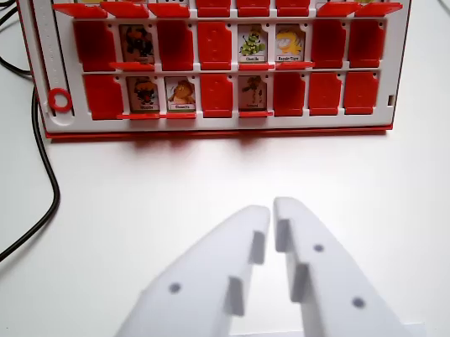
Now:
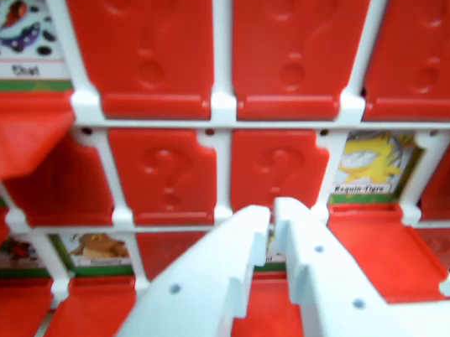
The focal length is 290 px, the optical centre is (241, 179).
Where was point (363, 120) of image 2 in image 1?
[277, 16]
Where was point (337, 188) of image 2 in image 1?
[279, 58]
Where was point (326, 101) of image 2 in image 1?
[264, 8]
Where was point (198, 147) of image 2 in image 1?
[225, 29]
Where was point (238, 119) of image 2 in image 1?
[238, 16]
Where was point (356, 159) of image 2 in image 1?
[283, 42]
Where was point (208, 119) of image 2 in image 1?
[228, 16]
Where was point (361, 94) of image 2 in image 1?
[276, 8]
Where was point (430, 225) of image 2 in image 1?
[319, 71]
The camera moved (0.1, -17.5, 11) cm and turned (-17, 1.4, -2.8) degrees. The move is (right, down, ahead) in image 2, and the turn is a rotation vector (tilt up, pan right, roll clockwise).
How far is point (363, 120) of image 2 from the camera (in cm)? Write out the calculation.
Match in image 1: (277, 16)
Lens distortion: small
Corrected for the turn = (277, 16) rotated by (17, -1.4, 2.8) degrees = (291, -121)
Disparity in y = -121 - 120 = -241 px
Pixels from centre = -121 - 179 = -300 px
Depth = (focal length · move down - pixels from centre · move ahead) / disparity = (290 · (-17.5) - (-300) · 11) / (-241) = (-5075 - (-3300)) / (-241) = -1775 / (-241) = 7.4 cm
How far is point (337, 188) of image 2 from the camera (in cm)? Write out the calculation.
Match in image 1: (279, 58)
Lens distortion: small
Corrected for the turn = (279, 58) rotated by (17, -1.4, 2.8) degrees = (288, -58)
Disparity in y = -58 - 188 = -246 px
Pixels from centre = -58 - 179 = -237 px
Depth = (focal length · move down - pixels from centre · move ahead) / disparity = (290 · (-17.5) - (-237) · 11) / (-246) = (-5075 - (-2607)) / (-246) = -2468 / (-246) = 10.0 cm
